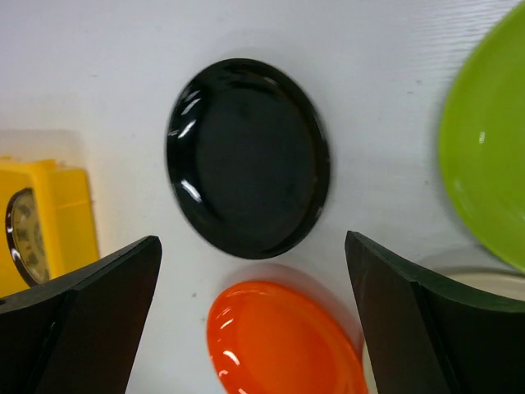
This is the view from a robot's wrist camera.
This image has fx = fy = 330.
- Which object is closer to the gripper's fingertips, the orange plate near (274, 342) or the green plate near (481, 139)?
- the green plate
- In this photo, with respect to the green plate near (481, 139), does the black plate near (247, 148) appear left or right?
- left
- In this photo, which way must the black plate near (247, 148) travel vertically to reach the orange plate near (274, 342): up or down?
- down
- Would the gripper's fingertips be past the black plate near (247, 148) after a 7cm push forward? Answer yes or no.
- no
